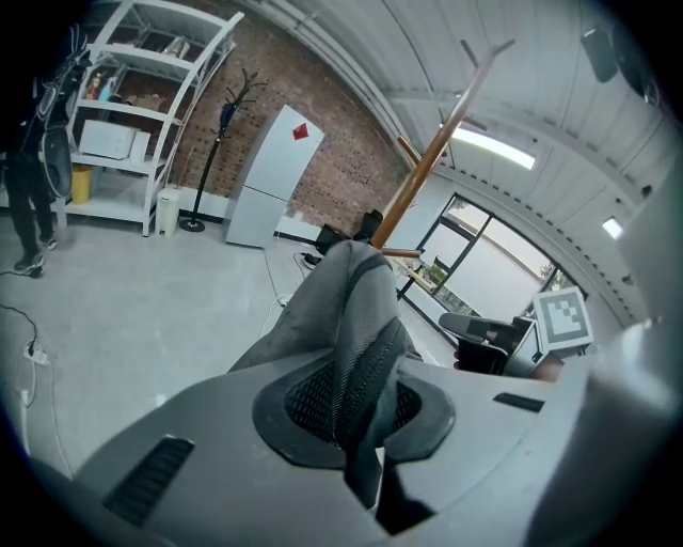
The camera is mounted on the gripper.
Prompt: Can you see a coat rack?
Response: Yep.

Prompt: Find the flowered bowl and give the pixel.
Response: Not in the image.

